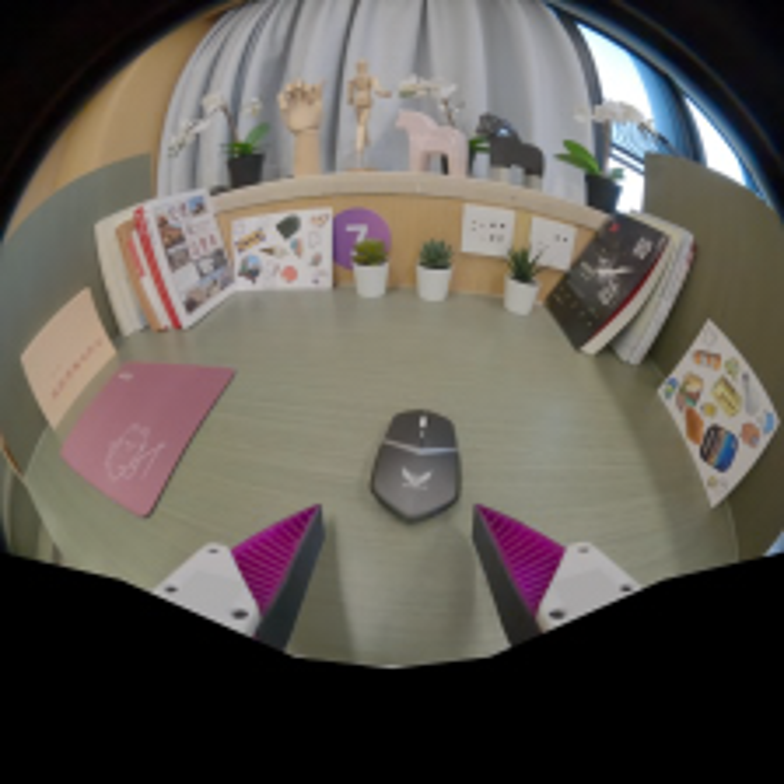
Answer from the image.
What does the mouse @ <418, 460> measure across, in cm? Somewhere near 6.0 cm.
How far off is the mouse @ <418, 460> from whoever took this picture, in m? 0.212 m from the camera.
